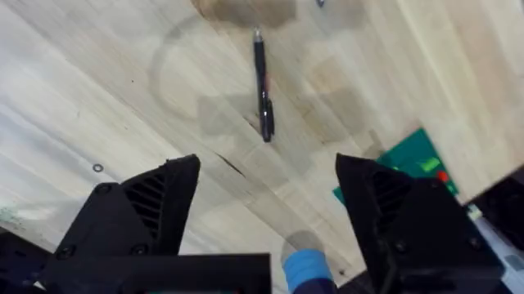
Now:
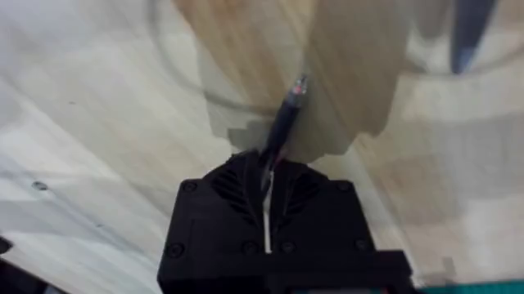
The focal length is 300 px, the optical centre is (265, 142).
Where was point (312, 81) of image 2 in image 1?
[263, 29]
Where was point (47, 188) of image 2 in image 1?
[103, 169]
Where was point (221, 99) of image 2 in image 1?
[220, 53]
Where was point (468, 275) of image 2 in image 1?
[389, 142]
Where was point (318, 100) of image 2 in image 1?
[269, 39]
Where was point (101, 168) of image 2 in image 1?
[147, 132]
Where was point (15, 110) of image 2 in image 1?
[91, 99]
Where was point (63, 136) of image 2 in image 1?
[122, 111]
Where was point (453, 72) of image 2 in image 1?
[322, 8]
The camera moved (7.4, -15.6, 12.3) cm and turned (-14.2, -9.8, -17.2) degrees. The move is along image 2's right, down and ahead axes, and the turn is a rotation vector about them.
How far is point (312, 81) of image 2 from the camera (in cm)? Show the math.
Match in image 1: (263, 29)
Lens distortion: small
Without the rotation = (263, 29) rotated by (14.2, 9.8, 17.2) degrees = (369, -56)
Shift in y = -56 − 81 = -137 px
Pixels from centre = -56 − 142 = -198 px
Depth = (focal length × move down − pixels from centre × move ahead) / shift = (300 × (-15.6) − (-198) × 12.3) / (-137) = (-4680 − (-2435.4)) / (-137) = -2244.6 / (-137) = 16.4 cm
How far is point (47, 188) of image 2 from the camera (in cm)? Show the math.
Match in image 1: (103, 169)
Lens distortion: small
Without the rotation = (103, 169) rotated by (14.2, 9.8, 17.2) degrees = (171, 56)
Shift in y = 56 − 188 = -132 px
Pixels from centre = 56 − 142 = -86 px
Depth = (focal length × move down − pixels from centre × move ahead) / shift = (300 × (-15.6) − (-86) × 12.3) / (-132) = (-4680 − (-1057.8)) / (-132) = -3622.2 / (-132) = 27.4 cm
